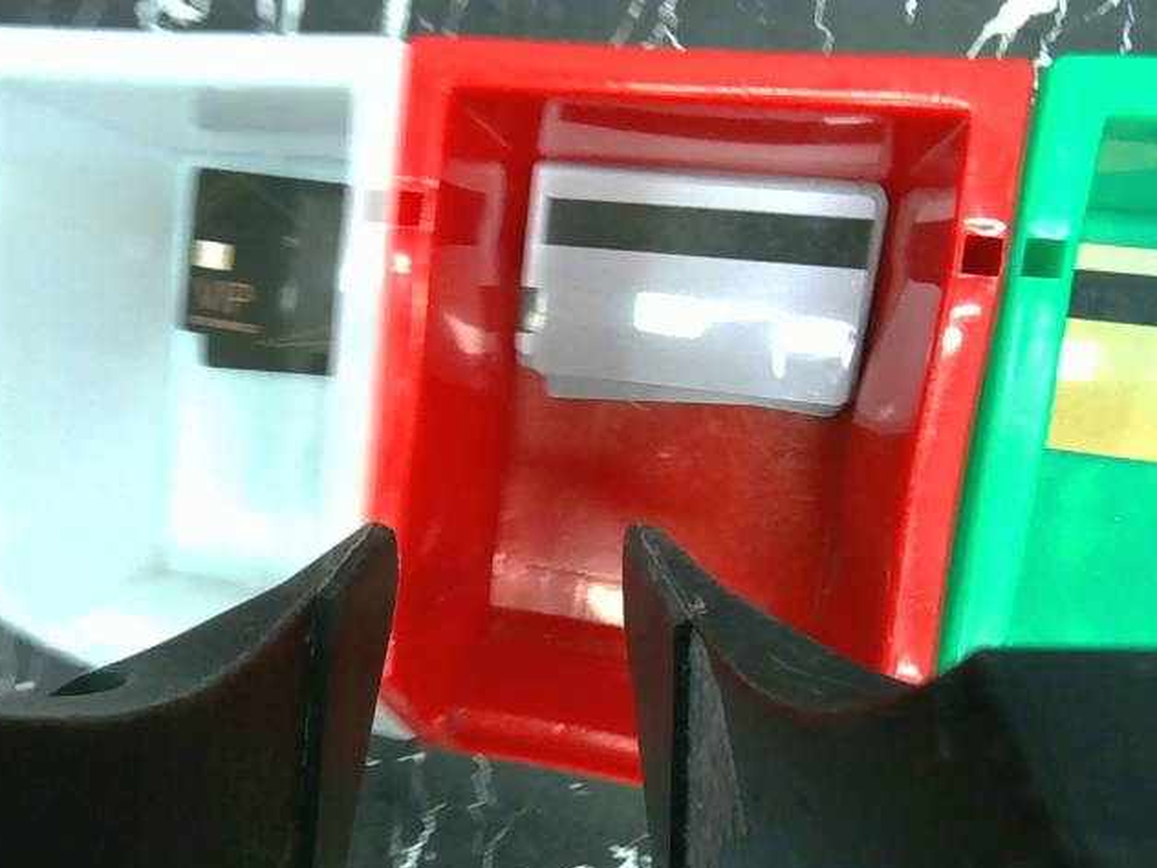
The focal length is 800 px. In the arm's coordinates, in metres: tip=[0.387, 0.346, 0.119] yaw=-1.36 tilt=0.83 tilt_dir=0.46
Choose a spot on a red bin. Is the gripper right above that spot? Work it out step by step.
Red bin: at (804, 502)
Spot straight below the gripper: (597, 482)
Gap right in the picture: about 0.060 m
Gap up in the picture: about -0.005 m
Picture right, in the arm's axes = (cos(yaw), sin(yaw)) = (cos(-1.36), sin(-1.36)) = (0.209, -0.978)
Picture up, in the arm's axes = (-sin(yaw), cos(yaw)) = (0.978, 0.209)
Move = gap right * picture right + gap up * picture up = 0.060 * (0.209, -0.978) + (-0.005) * (0.978, 0.209) = (0.008, -0.060) m
Goal = tip + move = (0.387, 0.346) + (0.008, -0.060) = (0.395, 0.286) m
Length of the move = sqrt(0.008^2 + (-0.060)^2) = 0.061 m
Lined up (within 0.02 m)? 0.061 >= 0.02, so no
